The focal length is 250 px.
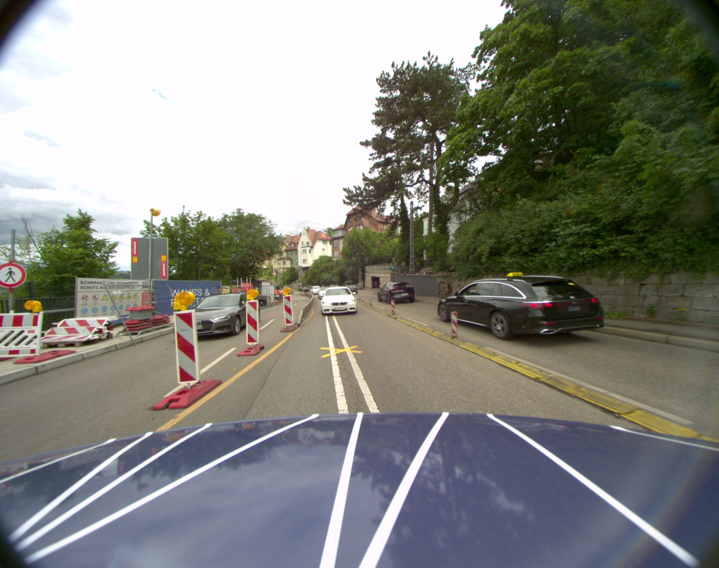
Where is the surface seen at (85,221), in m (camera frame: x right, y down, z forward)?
(-12.54, -2.96, 11.49)

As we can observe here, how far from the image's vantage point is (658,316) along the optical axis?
6290 mm

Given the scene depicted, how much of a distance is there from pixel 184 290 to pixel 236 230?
23.7 m

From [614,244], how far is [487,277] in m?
5.74

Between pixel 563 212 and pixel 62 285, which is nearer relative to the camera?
pixel 563 212

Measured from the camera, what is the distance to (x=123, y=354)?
7232 millimetres

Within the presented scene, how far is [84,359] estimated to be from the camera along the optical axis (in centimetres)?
627

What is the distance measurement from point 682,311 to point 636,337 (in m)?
1.57

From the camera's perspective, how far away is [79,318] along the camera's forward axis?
860cm

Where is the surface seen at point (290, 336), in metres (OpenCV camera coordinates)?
(-2.44, 1.70, 8.73)

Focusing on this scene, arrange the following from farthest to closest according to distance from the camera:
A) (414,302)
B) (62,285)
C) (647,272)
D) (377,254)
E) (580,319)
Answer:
(377,254)
(414,302)
(62,285)
(647,272)
(580,319)

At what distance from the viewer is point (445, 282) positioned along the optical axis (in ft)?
59.2

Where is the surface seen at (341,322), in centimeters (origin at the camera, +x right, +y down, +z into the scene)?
(-86, 159, 1112)

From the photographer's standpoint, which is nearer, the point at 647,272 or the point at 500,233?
the point at 647,272

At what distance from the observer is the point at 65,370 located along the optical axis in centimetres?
576

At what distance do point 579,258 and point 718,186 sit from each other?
330 cm

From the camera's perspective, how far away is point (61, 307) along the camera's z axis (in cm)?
839

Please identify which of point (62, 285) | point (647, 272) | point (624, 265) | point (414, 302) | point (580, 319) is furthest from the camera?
point (414, 302)

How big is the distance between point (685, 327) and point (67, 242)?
68.7ft

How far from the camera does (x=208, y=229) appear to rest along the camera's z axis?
2091 cm

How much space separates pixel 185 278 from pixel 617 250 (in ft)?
80.8

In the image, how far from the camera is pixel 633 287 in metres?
6.77

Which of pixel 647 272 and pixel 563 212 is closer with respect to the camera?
pixel 647 272
